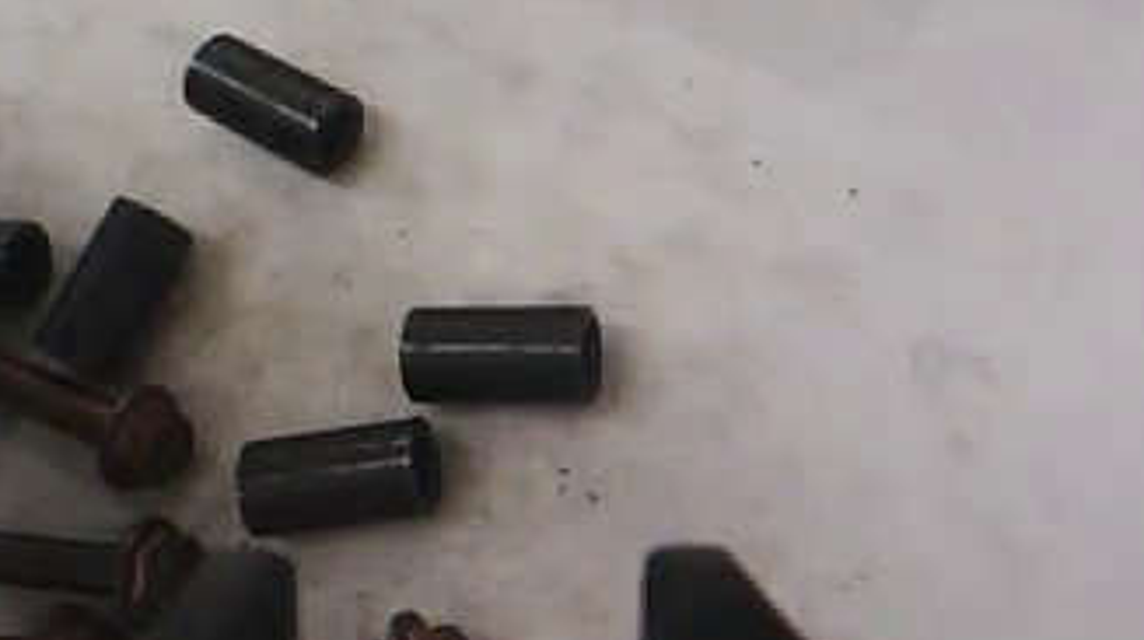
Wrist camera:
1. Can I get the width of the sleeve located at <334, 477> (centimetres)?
1.6 centimeters.
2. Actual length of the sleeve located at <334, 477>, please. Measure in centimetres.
3.7 centimeters.
